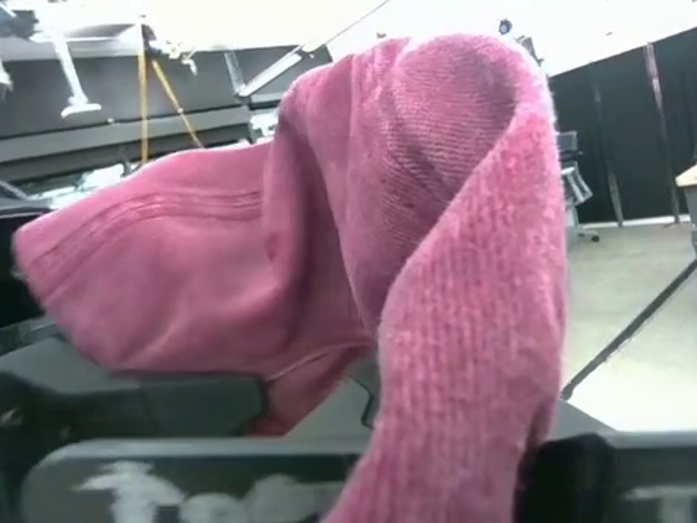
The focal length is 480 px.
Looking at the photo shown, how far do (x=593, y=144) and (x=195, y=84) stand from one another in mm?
4133

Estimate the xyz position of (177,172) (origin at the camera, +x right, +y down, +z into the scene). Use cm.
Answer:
(-5.3, -2.8, 15.1)

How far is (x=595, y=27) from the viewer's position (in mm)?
4298

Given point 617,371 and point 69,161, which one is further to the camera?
point 69,161

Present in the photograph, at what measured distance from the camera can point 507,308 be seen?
0.06m

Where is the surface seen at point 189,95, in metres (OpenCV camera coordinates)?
(-1.598, -1.676, 4.894)

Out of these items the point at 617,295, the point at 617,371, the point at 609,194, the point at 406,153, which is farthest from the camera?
the point at 609,194

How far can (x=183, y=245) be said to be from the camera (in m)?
0.14

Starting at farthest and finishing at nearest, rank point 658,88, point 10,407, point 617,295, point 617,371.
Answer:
point 658,88
point 617,295
point 617,371
point 10,407

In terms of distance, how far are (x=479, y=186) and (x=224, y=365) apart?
0.10 metres

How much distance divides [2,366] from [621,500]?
161mm

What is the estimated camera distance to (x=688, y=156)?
4.14 metres

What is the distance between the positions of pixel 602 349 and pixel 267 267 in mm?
2904

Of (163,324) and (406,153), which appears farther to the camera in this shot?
(163,324)

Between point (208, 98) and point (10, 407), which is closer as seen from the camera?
point (10, 407)

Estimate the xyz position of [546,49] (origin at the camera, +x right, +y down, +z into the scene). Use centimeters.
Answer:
(203.4, -217.6, 468.9)

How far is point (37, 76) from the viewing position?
4175mm

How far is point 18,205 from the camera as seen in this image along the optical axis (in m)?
0.18

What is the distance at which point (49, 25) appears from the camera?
3.49 metres

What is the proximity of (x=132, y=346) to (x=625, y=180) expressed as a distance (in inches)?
213.27

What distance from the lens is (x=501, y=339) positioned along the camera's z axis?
60 millimetres

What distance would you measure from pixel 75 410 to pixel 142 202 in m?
0.06

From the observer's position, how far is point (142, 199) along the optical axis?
0.15 m
